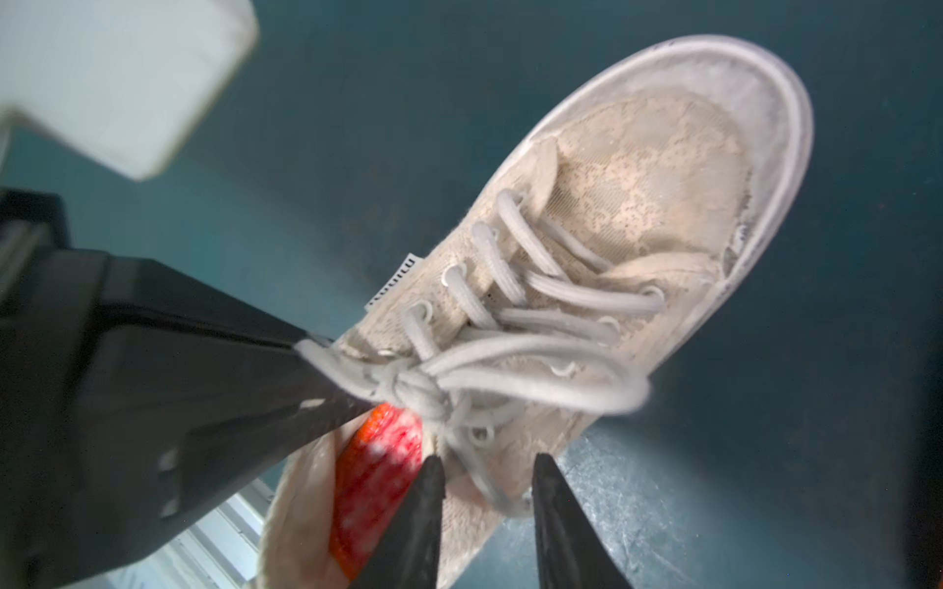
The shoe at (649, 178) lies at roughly twelve centimetres from the camera.
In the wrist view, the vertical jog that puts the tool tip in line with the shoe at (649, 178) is seven centimetres up.
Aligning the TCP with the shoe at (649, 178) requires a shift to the right.
